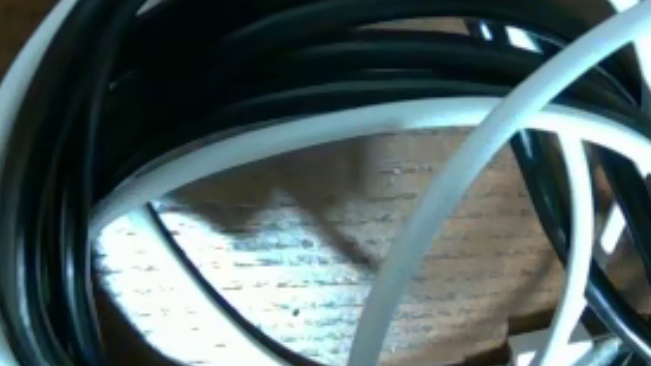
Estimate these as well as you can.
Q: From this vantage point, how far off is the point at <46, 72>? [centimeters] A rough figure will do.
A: Around 8 centimeters.
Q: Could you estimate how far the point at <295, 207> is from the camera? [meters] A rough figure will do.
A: Around 0.11 meters.
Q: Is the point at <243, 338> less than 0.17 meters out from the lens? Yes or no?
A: Yes.
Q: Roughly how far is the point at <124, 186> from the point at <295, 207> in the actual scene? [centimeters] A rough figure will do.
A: Around 3 centimeters.
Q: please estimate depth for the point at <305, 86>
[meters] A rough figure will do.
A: Around 0.09 meters.
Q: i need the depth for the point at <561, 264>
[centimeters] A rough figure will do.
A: Around 13 centimeters.
